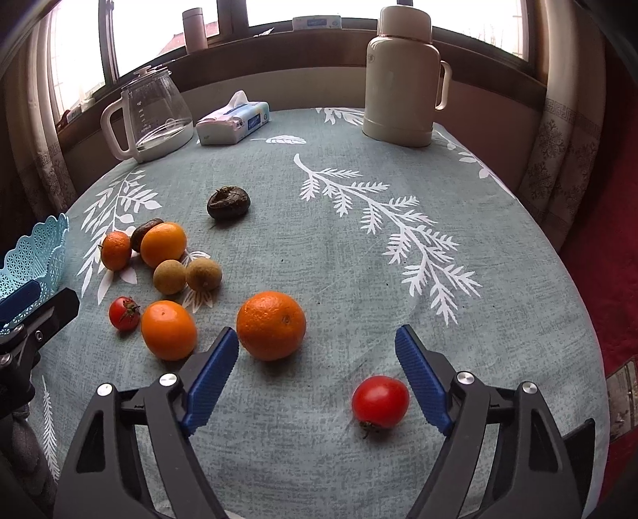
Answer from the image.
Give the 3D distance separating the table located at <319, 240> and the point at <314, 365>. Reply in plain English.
Best guess: 104 millimeters.
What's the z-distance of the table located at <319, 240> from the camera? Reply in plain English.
Looks like 203 millimeters.
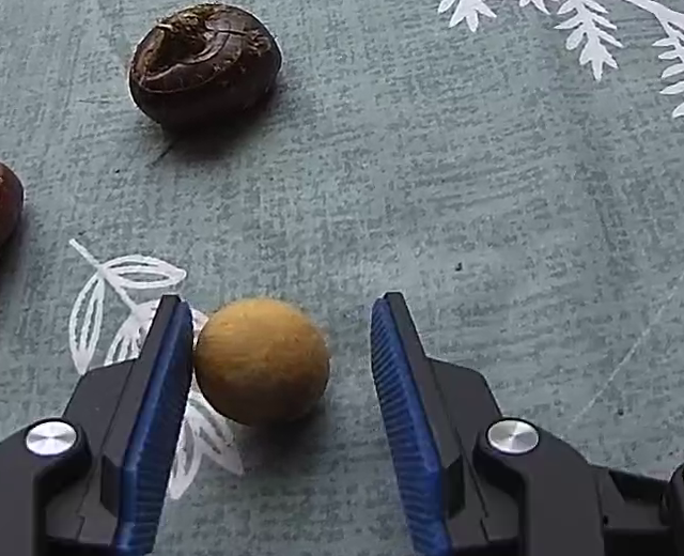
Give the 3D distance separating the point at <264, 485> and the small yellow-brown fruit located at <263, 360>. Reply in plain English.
Best guess: 31 millimeters.
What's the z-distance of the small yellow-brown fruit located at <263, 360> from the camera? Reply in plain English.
Looks like 119 millimeters.
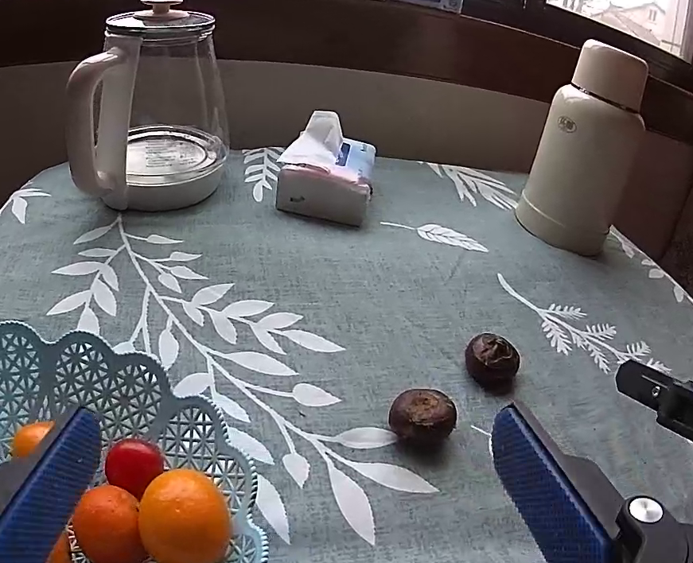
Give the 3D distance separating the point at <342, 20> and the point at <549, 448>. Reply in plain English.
Best guess: 700 millimeters.
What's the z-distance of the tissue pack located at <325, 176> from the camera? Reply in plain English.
Looks like 477 millimeters.
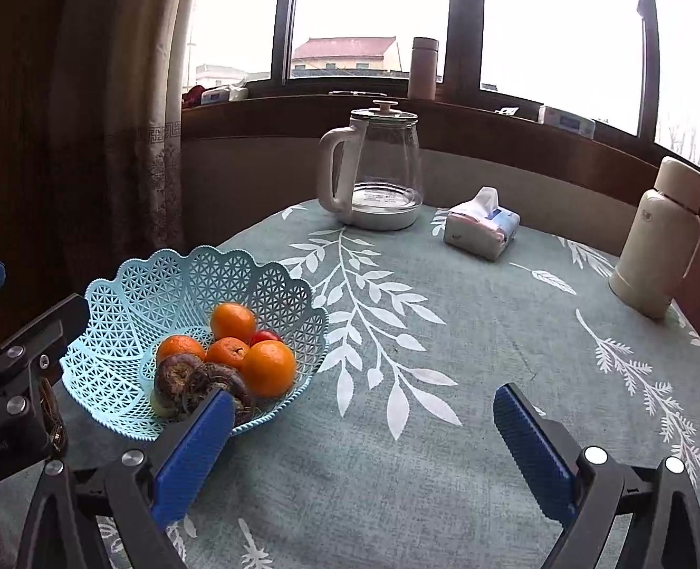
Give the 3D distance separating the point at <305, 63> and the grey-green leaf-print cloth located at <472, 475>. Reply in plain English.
Best guess: 1063 millimeters.
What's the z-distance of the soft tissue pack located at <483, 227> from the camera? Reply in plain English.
Looks like 442 millimeters.
